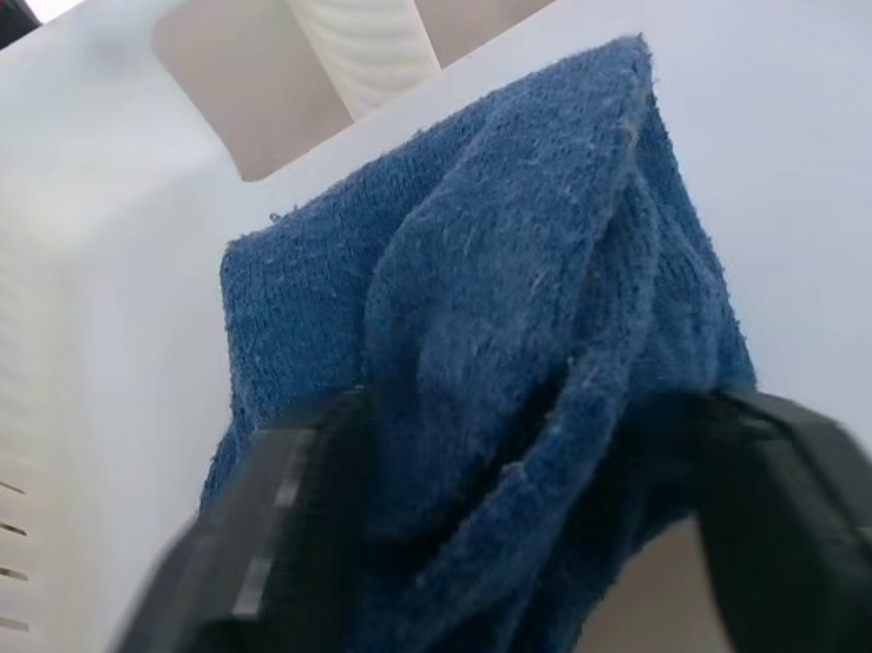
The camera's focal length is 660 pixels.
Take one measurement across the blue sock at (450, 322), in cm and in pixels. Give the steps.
Actual span: about 8.0 cm
Endpoints: (366, 165), (600, 599)
Span in pixels = sqrt((600 - 366)^2 + (599 - 165)^2) = 493 px
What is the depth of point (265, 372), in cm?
11.2
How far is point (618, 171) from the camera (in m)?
0.086
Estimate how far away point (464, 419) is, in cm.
8.1
